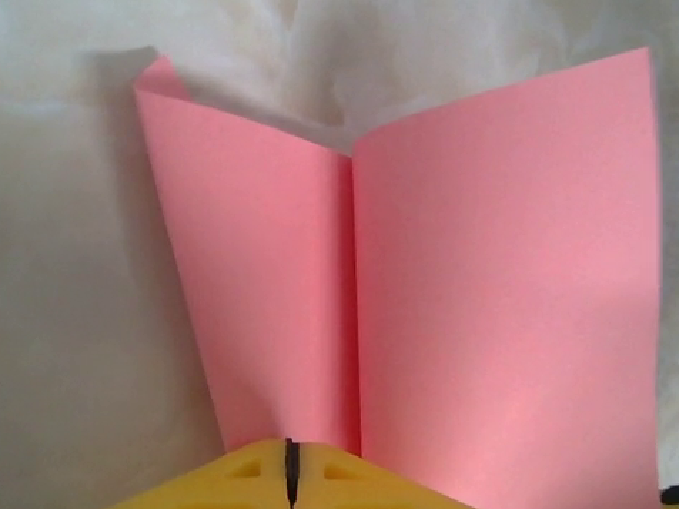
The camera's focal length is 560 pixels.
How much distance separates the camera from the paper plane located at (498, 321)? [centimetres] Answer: Around 9.2 centimetres
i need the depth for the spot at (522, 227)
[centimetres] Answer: Around 8.9 centimetres
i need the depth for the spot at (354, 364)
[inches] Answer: Around 4.0 inches
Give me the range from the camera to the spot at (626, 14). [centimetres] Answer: Around 17.2 centimetres
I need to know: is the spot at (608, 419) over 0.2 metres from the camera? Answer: No
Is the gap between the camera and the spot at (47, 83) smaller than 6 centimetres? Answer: No
